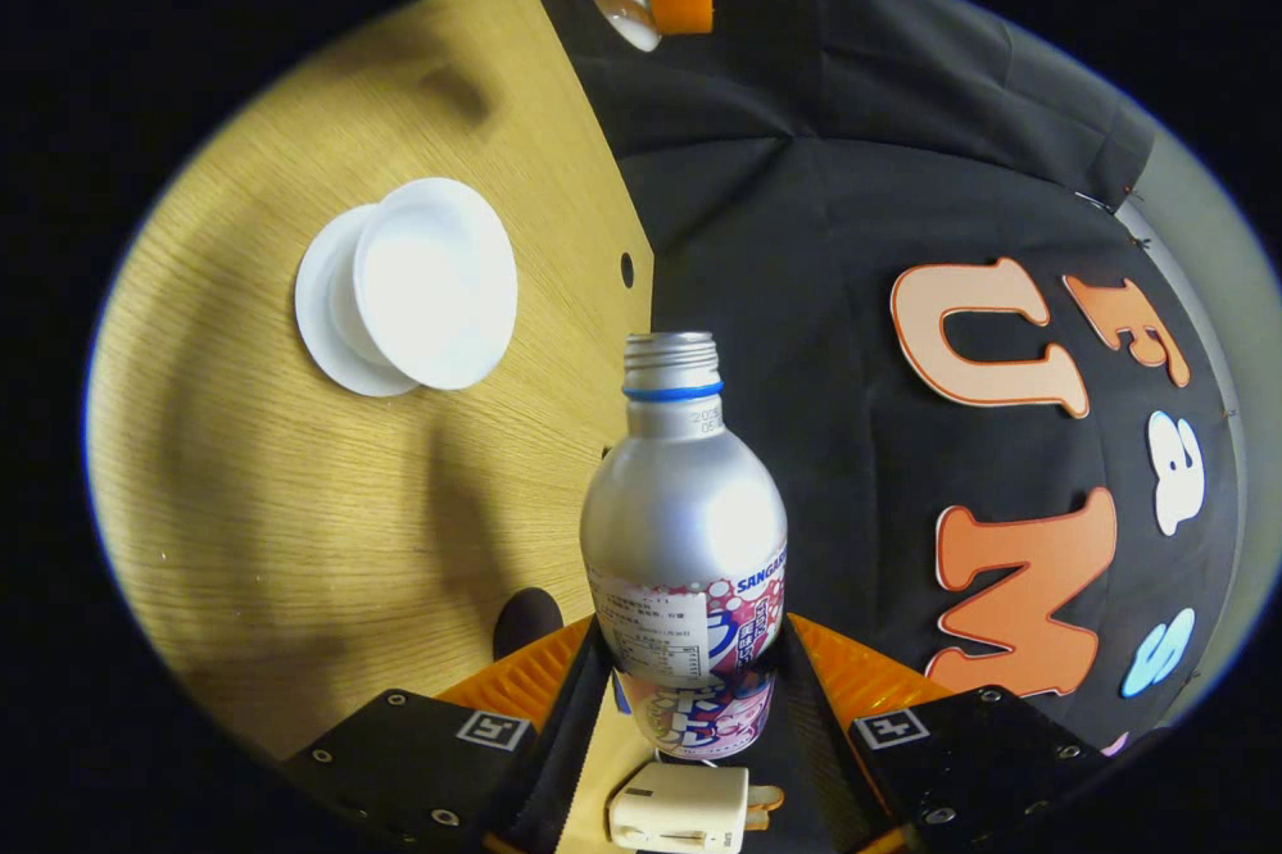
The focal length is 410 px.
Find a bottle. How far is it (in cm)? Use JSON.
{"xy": [682, 508], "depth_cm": 9.5}
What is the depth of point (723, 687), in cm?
10.5
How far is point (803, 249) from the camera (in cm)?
48.2
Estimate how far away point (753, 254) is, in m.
0.49
